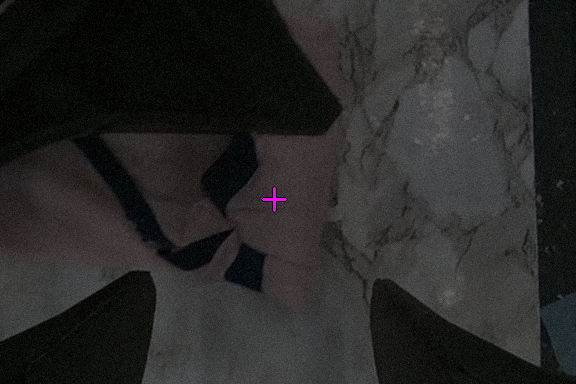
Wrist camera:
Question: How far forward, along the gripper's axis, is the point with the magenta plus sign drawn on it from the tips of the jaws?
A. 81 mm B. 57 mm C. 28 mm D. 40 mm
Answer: D

